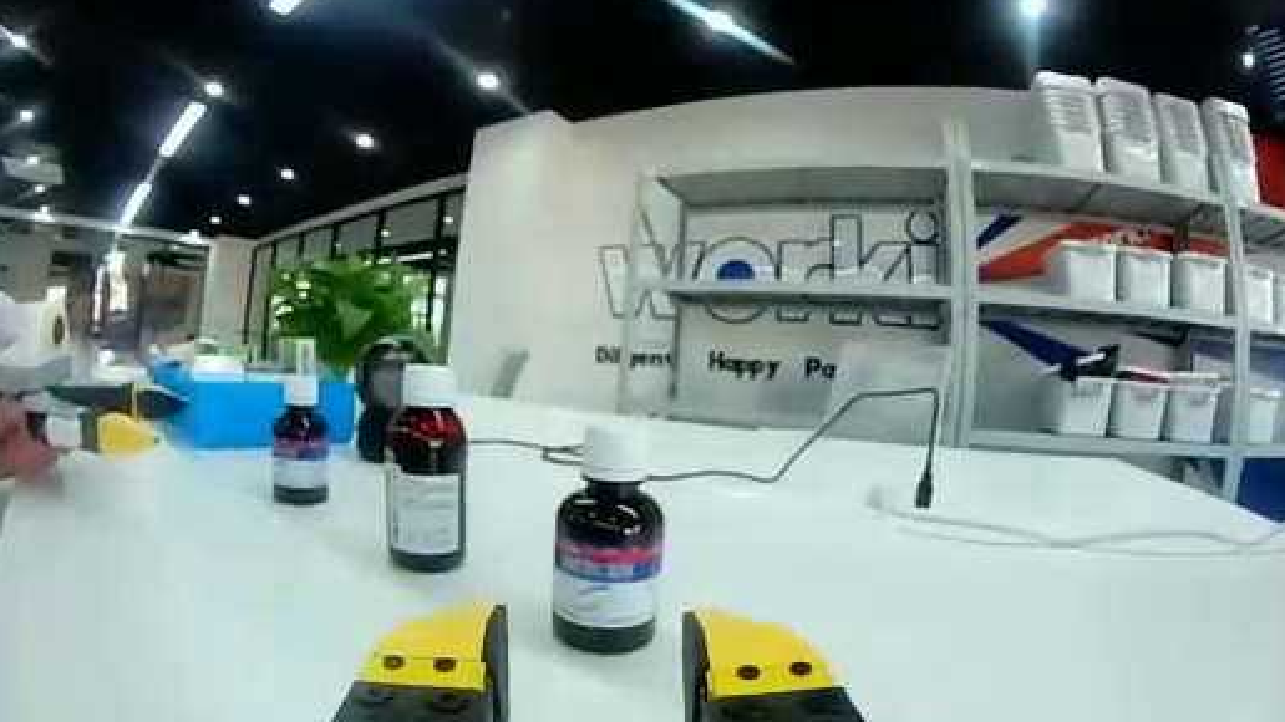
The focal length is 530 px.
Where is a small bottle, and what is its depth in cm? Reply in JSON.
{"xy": [611, 524], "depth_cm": 20.2}
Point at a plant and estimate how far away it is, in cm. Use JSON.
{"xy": [339, 304], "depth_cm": 80.5}
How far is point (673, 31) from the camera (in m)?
2.68
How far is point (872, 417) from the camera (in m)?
1.74
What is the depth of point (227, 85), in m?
2.89
